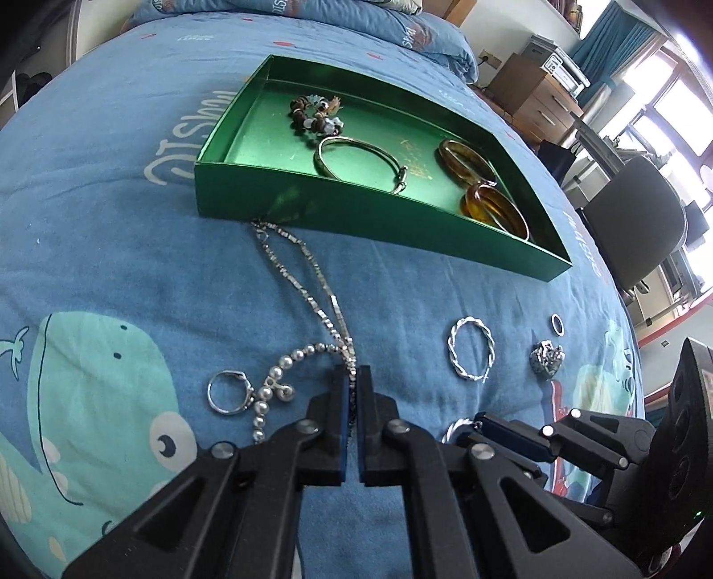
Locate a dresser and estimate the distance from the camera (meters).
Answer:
(535, 98), 1.021 meters

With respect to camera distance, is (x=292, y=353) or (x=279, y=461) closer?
(x=279, y=461)

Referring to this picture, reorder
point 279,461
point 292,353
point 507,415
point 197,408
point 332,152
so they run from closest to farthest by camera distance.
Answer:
point 279,461 < point 197,408 < point 292,353 < point 507,415 < point 332,152

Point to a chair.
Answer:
(637,223)

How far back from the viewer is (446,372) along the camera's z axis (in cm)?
13.8

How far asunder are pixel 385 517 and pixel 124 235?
191 millimetres

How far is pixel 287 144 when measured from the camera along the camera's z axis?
16.9 centimetres

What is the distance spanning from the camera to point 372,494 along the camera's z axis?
102 mm

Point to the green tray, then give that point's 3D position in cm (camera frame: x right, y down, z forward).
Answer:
[357,209], at (0.2, -4.6, 13.4)

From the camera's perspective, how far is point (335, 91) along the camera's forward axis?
237 millimetres

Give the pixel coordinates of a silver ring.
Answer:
(227, 392)

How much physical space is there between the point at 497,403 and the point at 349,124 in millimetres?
248

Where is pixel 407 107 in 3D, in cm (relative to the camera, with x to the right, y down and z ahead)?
(6.4, -22.8, 26.0)

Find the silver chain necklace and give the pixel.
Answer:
(308,285)

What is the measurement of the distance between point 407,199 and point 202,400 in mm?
132

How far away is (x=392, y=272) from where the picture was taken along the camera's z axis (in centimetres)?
15.1

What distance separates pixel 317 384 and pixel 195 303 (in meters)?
0.07

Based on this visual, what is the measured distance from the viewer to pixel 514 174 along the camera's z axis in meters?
0.26

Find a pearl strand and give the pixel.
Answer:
(272, 388)

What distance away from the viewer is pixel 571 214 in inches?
16.47

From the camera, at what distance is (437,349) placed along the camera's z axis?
0.14m

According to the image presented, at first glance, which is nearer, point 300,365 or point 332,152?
point 300,365

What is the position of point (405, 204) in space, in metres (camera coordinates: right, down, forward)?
(0.027, -0.049, 0.132)
